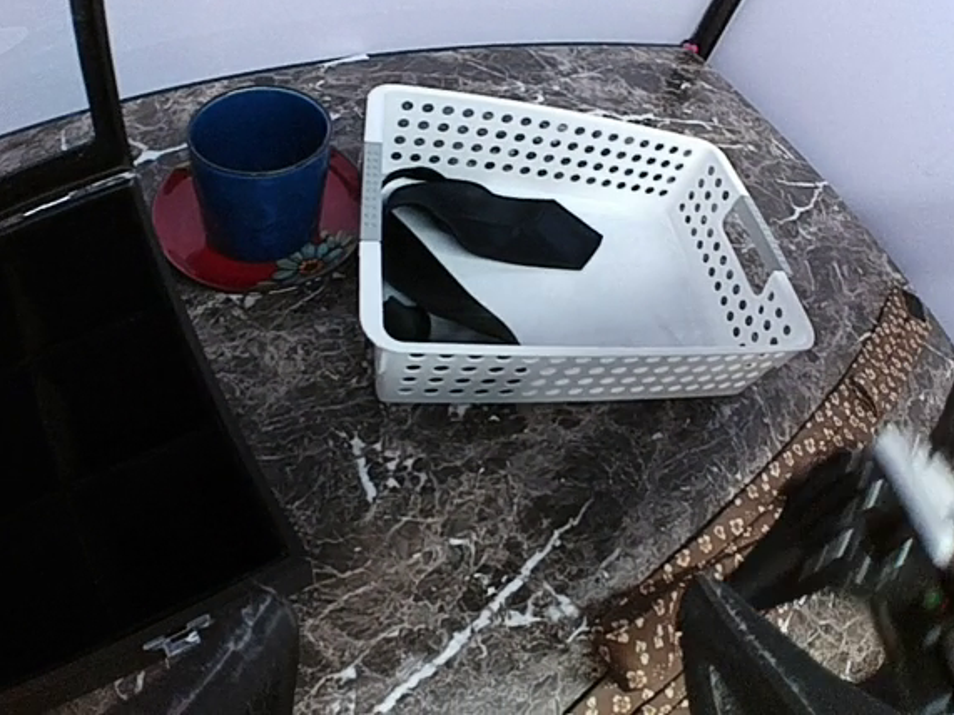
Determine the vertical component, in the gripper camera image, of the red coaster at [177, 214]'s offset from the gripper's pointing line. Tell me briefly.
Roughly 7 mm up.
What's the planar correction from the current tool axis to the blue cup at [259, 139]? Answer in a sentence.
Translate 150 mm to the left and 52 mm up.
How far in the gripper's pointing direction does the white basket at [582, 159] lie beyond the fingertips? Tell me briefly.
395 mm.
How far forward of the tool tip is the red coaster at [177, 214], along the tool axis? Tell me briefly.
Roughly 290 mm.
How far is the white basket at [582, 159] displaced vertically from the end effector's aim, in the end effector frame? Tell me briefly.
22 mm up in the tool frame.
Which way must you shift to be aligned with the white basket at [582, 159]: left or right? Tell me briefly.
Going by the photo, right.
